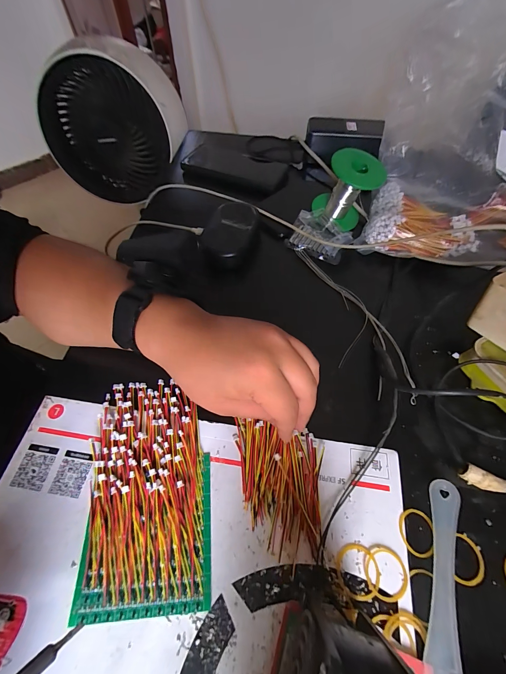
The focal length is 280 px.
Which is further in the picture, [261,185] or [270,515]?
[261,185]

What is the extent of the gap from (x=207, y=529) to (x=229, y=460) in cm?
5.2

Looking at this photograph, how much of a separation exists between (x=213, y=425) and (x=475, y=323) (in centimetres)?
26.8

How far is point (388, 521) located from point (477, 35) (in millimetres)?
511

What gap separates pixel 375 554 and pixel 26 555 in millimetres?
258

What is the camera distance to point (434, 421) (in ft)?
0.860

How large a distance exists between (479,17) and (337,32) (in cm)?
17.4

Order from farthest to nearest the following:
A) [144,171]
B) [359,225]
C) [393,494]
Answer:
1. [144,171]
2. [359,225]
3. [393,494]

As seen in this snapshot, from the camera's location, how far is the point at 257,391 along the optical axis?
18.7cm

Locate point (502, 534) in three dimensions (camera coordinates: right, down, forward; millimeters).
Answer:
(193, 153, 220)

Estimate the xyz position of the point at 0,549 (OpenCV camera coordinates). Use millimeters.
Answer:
(-189, 159, 213)

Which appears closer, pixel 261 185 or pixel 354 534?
pixel 354 534

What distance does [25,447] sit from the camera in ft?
0.806

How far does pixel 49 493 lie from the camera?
230mm

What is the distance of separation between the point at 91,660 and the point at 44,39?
2.174 ft

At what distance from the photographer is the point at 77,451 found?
0.246 m

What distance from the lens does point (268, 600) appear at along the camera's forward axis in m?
0.199

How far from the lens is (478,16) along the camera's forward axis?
30.1cm

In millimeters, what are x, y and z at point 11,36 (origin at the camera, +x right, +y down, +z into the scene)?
(-327, -408, 386)

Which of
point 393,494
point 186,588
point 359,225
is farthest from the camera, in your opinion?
point 359,225

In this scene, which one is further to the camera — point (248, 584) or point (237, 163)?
point (237, 163)

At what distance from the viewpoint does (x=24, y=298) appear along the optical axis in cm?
27.2

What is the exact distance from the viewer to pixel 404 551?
210mm
